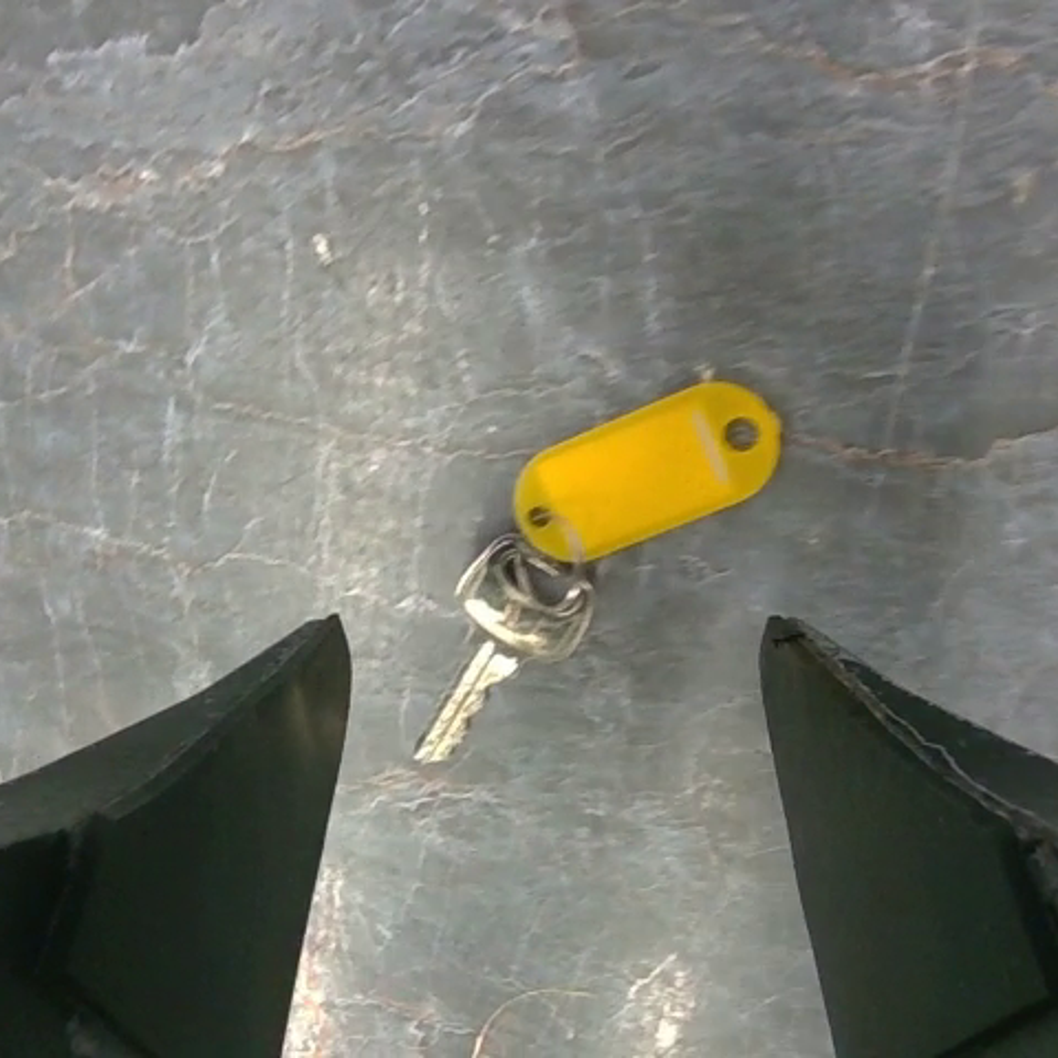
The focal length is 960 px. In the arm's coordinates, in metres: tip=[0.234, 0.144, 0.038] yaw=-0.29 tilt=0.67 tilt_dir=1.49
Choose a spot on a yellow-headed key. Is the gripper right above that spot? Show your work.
Yellow-headed key: at (675, 461)
Spot straight below the gripper: (583, 583)
Error right in the image ≈ 0.017 m
Error up in the image ≈ 0.024 m
Image right, in the arm's axes = (cos(yaw), sin(yaw)) = (cos(-0.29), sin(-0.29)) = (0.958, -0.286)
Image up, in the arm's axes = (-sin(yaw), cos(yaw)) = (0.286, 0.958)
Move = error right · image right + error up · image up = 0.017 · (0.958, -0.286) + 0.024 · (0.286, 0.958) = (0.023, 0.018) m
New position = tip + move = (0.234, 0.144) + (0.023, 0.018) = (0.257, 0.162) m
Distance to move = √(0.023² + 0.018²) = 0.029 m
Lined up (within 0.02 m)? 0.029 ≥ 0.02, so no
